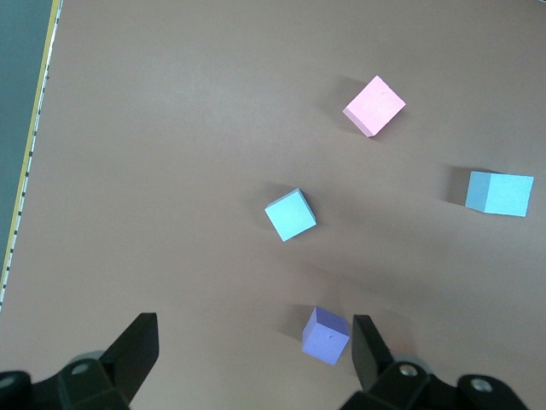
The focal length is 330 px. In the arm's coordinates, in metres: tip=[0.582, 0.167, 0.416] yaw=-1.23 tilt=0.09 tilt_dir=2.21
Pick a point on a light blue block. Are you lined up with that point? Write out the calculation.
Light blue block: pixel (291, 215)
Where the gripper would land: (289, 221)
Gap right in the picture ≈ 0.003 m
Gap up in the picture ≈ 0.009 m
Picture right, in the arm's axes = (cos(yaw), sin(yaw)) = (cos(-1.23), sin(-1.23)) = (0.334, -0.942)
Picture up, in the arm's axes = (-sin(yaw), cos(yaw)) = (0.942, 0.334)
Move = gap right × picture right + gap up × picture up = 0.003 × (0.334, -0.942) + 0.009 × (0.942, 0.334) = (0.009, 0.000) m
New position = tip + move = (0.582, 0.167) + (0.009, 0.000) = (0.591, 0.167) m
Length of the move = √(0.009² + 0.000²) = 0.009 m
Lined up (within 0.02 m)? 0.009 < 0.02, so yes
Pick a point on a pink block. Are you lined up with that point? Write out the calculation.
Pink block: pixel (374, 107)
Where the gripper would land: (289, 221)
Gap right in the picture ≈ 0.128 m
Gap up in the picture ≈ 0.170 m
Picture right, in the arm's axes = (cos(yaw), sin(yaw)) = (cos(-1.23), sin(-1.23)) = (0.334, -0.942)
Picture up, in the arm's axes = (-sin(yaw), cos(yaw)) = (0.942, 0.334)
Move = gap right × picture right + gap up × picture up = 0.128 × (0.334, -0.942) + 0.170 × (0.942, 0.334) = (0.203, -0.064) m
New position = tip + move = (0.582, 0.167) + (0.203, -0.064) = (0.785, 0.103) m
Length of the move = √(0.203² + (-0.064)²) = 0.213 m
Lined up (within 0.02 m)? 0.213 ≥ 0.02, so no
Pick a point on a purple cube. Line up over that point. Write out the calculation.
Purple cube: pixel (327, 329)
Where the gripper would land: (289, 221)
Gap right in the picture ≈ 0.059 m
Gap up in the picture ≈ -0.182 m
Picture right, in the arm's axes = (cos(yaw), sin(yaw)) = (cos(-1.23), sin(-1.23)) = (0.334, -0.942)
Picture up, in the arm's axes = (-sin(yaw), cos(yaw)) = (0.942, 0.334)
Move = gap right × picture right + gap up × picture up = 0.059 × (0.334, -0.942) + (-0.182) × (0.942, 0.334) = (-0.152, -0.116) m
New position = tip + move = (0.582, 0.167) + (-0.152, -0.116) = (0.430, 0.051) m
Length of the move = √((-0.152)² + (-0.116)²) = 0.191 m
Lined up already (within 0.02 m)? 0.191 ≥ 0.02, so no
